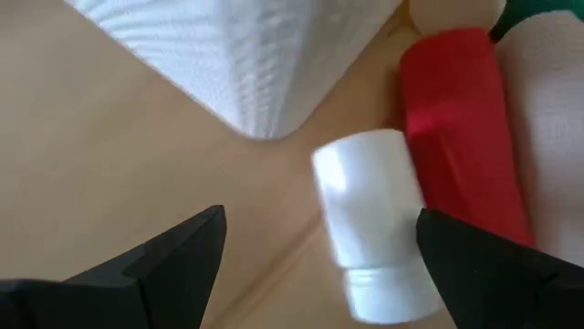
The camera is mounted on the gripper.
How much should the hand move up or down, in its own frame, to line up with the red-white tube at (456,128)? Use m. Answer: up by 0.028
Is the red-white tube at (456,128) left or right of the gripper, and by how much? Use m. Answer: right by 0.059
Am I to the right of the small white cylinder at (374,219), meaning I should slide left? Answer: Nope
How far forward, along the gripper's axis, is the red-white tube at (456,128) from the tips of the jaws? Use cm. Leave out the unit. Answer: 2.8
